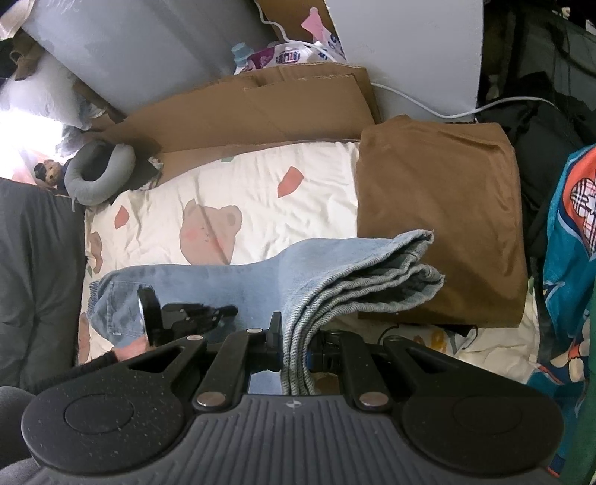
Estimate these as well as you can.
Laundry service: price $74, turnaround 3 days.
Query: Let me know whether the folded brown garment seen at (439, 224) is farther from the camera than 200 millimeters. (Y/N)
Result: Y
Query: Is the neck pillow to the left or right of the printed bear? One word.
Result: Left
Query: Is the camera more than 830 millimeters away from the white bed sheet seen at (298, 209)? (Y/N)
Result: N
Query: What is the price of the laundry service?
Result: The laundry service costs $74.
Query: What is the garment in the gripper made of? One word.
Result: Denim
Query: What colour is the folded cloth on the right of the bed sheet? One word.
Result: Brown
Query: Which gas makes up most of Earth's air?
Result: Nitrogen
